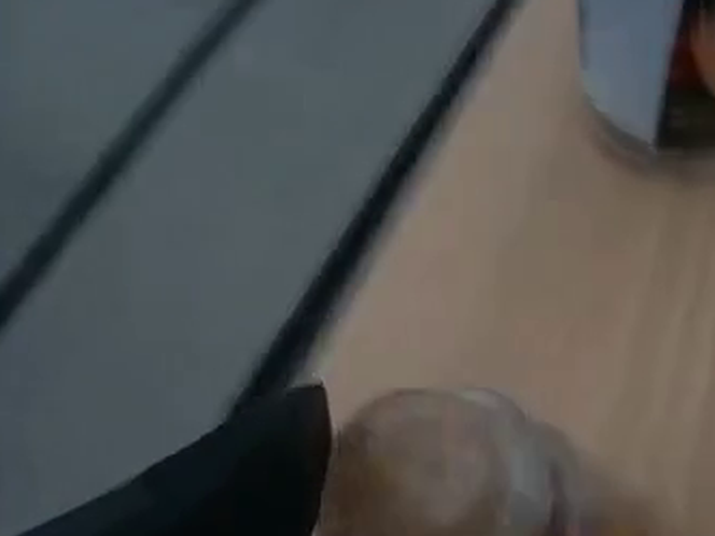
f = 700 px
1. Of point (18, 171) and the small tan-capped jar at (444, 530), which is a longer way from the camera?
Point (18, 171), it's more distant.
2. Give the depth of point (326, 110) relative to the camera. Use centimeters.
The camera is 143.9 centimetres from point (326, 110).
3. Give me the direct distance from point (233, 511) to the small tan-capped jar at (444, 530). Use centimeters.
Best guess: 3.3 centimetres.
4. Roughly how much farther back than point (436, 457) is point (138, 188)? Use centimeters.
That's about 136.7 centimetres.
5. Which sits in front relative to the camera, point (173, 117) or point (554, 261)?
Should be point (554, 261).
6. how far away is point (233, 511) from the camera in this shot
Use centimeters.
The camera is 7.6 centimetres from point (233, 511).
